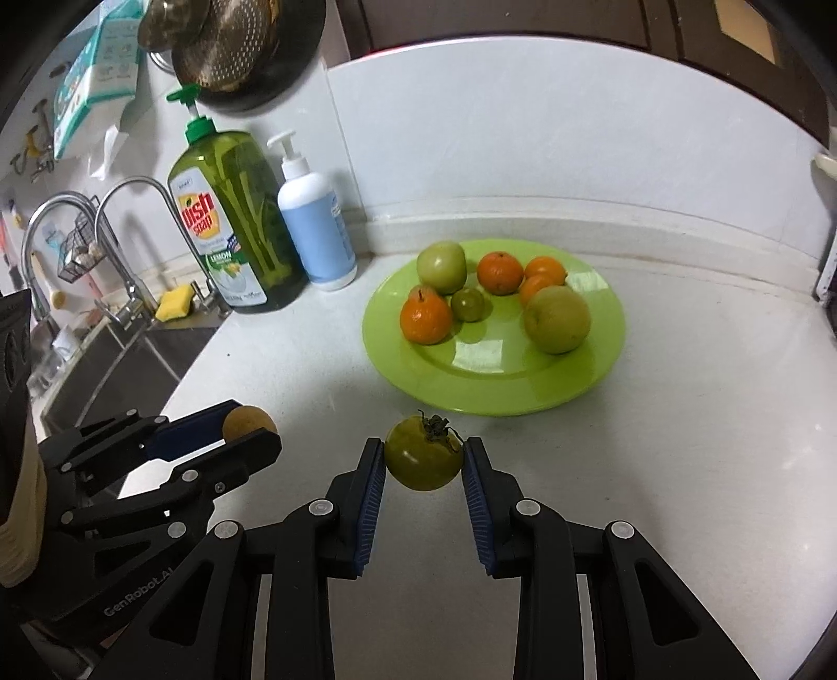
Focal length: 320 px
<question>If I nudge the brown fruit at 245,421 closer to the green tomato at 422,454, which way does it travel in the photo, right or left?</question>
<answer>right</answer>
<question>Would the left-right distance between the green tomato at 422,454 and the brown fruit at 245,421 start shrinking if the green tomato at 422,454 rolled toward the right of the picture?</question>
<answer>no</answer>
